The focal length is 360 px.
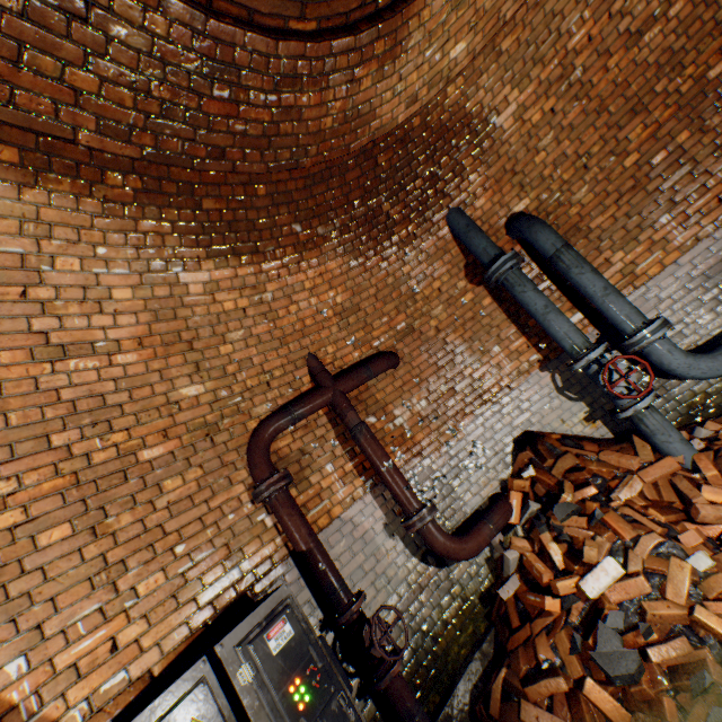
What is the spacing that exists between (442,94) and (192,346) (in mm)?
3212

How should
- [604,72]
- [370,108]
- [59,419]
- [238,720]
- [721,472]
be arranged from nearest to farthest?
[238,720] < [59,419] < [370,108] < [721,472] < [604,72]

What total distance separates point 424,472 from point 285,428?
5.45 ft

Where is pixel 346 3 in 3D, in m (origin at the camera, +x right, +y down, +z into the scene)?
(-0.09, -2.21, 2.23)

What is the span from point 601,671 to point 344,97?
4407mm

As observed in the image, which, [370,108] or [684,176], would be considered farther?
[684,176]

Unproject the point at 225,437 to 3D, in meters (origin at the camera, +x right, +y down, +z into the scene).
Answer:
(-1.20, 0.67, 3.19)

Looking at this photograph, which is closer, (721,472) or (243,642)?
(243,642)

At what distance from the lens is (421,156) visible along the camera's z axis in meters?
3.69

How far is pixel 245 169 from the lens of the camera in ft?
8.63

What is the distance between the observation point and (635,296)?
4.18 m

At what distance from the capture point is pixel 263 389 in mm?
3533

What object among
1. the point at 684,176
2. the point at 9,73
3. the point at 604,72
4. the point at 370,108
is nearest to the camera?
the point at 9,73

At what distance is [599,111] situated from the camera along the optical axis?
12.6 feet

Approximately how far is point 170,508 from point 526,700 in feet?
9.64

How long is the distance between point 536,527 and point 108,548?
3.53 m

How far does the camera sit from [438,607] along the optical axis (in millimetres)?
3422

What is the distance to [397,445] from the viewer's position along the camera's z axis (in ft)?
13.5

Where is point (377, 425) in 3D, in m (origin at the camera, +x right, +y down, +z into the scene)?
(0.19, 0.74, 4.12)

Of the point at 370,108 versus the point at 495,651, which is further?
the point at 495,651

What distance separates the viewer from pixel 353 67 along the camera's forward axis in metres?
2.50

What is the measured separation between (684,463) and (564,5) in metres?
4.27

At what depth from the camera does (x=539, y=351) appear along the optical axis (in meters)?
4.48
